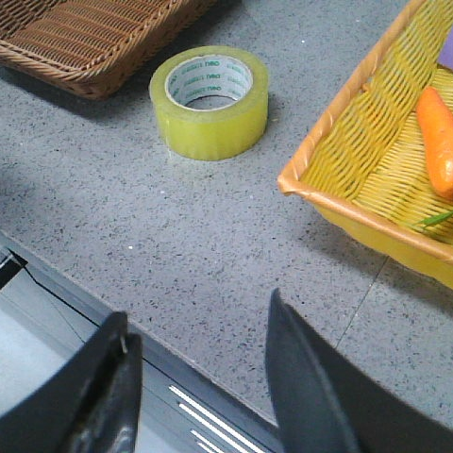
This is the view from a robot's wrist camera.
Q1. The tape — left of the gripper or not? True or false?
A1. False.

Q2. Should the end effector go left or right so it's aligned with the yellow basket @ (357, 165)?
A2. right

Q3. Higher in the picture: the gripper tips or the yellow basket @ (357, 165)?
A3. The yellow basket @ (357, 165).

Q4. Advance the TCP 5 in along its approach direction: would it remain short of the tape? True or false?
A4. True.

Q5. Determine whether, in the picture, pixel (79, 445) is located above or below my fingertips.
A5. Below.

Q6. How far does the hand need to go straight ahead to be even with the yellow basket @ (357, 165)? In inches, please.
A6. 10.5

